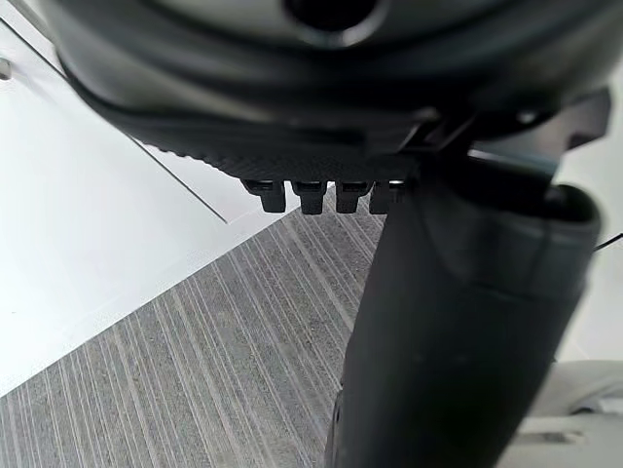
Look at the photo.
From the viewpoint of this photo, the point at (244, 451) is 54.7 cm away.
The depth of the point at (225, 452) is 55.2 cm.
The z-distance from the camera to the point at (413, 423) is 6.4 cm.
The scene depth at the point at (376, 443) is 7.0 cm.
